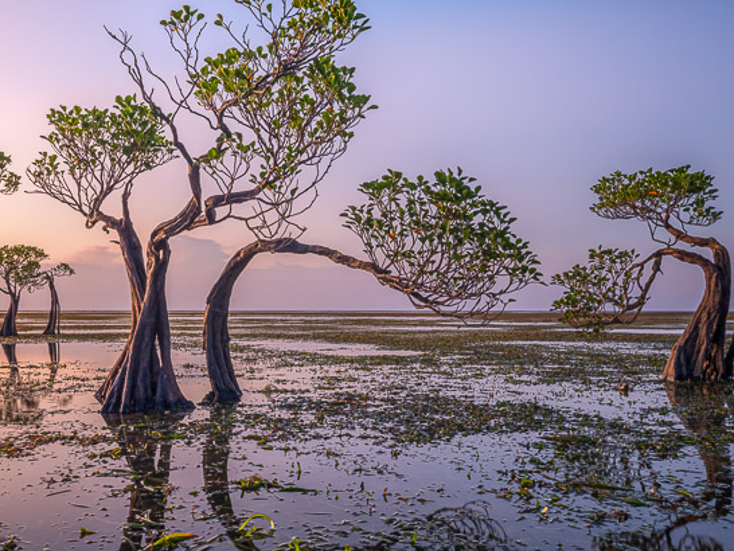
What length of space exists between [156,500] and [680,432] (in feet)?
48.9

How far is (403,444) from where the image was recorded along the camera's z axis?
52.6ft

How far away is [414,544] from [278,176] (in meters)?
13.3

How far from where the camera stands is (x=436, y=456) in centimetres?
1492

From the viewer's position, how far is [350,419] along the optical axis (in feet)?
62.7

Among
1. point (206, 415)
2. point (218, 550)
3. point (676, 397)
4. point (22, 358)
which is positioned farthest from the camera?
point (22, 358)

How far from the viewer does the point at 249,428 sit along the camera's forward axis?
17425mm

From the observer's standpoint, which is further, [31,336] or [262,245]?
[31,336]

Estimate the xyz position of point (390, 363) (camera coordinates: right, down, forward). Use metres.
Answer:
(1.27, 5.68, 38.18)

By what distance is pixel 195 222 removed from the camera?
20704 millimetres

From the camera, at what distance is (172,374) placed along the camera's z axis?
66.9 ft

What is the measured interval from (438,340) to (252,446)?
47.6m

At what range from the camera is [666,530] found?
10379mm

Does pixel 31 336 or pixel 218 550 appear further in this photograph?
pixel 31 336

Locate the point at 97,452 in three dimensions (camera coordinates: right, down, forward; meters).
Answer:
(-6.84, 4.50, 14.01)

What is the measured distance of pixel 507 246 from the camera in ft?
65.2

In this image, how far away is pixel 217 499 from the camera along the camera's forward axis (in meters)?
10.9

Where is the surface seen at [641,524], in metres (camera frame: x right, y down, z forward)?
(4.49, 4.20, 10.56)

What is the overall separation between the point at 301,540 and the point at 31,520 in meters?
4.69

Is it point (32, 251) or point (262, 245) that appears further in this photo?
point (32, 251)

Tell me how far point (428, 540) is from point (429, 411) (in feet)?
37.8

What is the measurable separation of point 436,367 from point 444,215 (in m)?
17.5

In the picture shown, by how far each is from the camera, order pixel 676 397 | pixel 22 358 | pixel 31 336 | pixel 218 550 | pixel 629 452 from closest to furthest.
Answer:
pixel 218 550, pixel 629 452, pixel 676 397, pixel 22 358, pixel 31 336
